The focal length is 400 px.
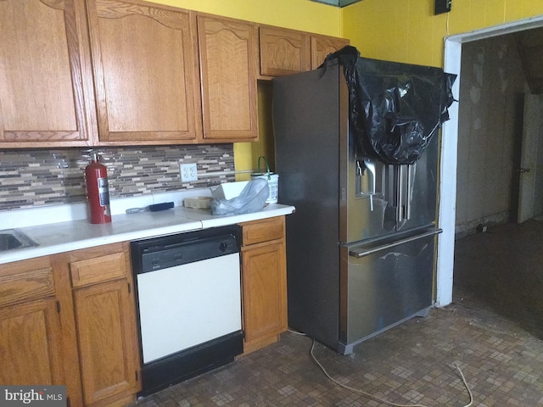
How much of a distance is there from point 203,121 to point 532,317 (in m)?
2.53

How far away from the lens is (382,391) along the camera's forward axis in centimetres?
198

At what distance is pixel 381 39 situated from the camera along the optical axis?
9.70ft

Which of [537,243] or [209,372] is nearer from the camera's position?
[209,372]

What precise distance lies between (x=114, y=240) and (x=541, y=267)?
3752 millimetres

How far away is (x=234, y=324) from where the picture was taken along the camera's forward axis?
2.23 m

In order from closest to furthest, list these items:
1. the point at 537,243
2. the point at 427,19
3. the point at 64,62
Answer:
the point at 64,62
the point at 427,19
the point at 537,243

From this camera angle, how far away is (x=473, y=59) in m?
4.54

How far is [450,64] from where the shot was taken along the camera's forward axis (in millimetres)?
2584

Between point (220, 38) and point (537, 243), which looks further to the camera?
point (537, 243)

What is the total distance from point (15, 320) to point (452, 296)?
285cm

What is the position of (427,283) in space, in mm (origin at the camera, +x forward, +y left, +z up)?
(2729, -1065, -549)

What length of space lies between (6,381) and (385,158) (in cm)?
201

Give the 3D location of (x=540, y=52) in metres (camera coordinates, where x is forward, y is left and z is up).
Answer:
(4.97, -3.36, 1.89)

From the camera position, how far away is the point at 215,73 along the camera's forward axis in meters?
2.30

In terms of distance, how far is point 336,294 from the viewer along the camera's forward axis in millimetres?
2318

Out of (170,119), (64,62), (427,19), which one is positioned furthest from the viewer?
(427,19)

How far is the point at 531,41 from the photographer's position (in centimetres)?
485

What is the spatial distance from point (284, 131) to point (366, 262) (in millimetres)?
945

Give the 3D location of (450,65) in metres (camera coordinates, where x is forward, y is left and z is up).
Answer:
(2.59, -1.17, 0.90)

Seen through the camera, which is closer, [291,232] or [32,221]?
[32,221]

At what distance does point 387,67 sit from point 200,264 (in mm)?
1473

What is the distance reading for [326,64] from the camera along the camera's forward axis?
2160mm
